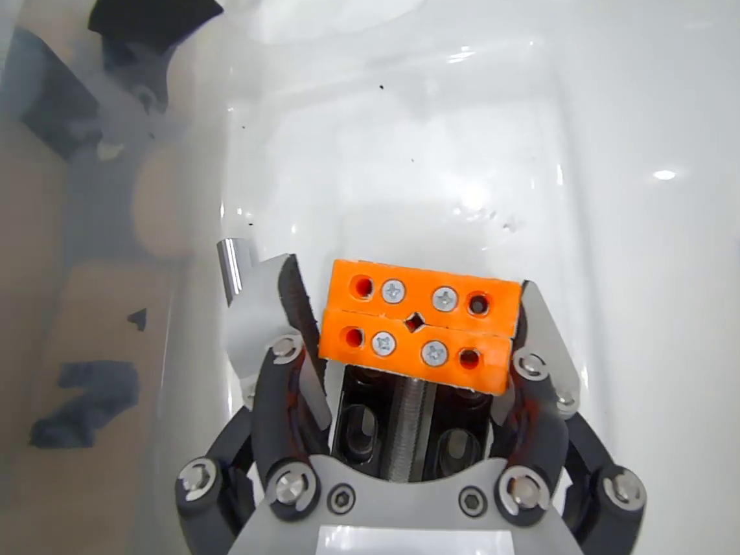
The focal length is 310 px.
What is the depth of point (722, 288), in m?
0.117
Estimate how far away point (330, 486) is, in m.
0.062
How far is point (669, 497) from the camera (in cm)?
11.4
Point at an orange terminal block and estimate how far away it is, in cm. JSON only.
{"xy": [430, 326], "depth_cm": 9.0}
